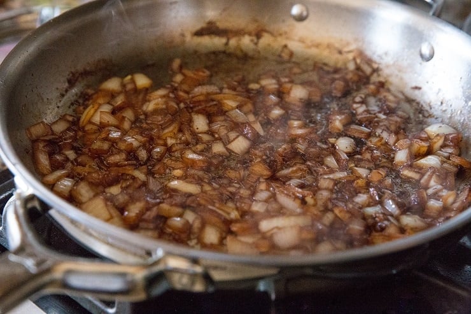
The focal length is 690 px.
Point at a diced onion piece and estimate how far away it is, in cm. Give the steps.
Pixel: (284, 222)
Endpoints: (258, 225), (311, 218)
Apparent span = sqrt((311 - 258)^2 + (225 - 218)^2) = 53 px
Real span: about 2.7 cm
Distance from the camera = focal length * real span / apparent span = 690 * 2.7 / 53 = 35.2 cm
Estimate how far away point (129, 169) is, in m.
0.385
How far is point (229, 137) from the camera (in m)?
0.412
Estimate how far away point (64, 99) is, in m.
0.431
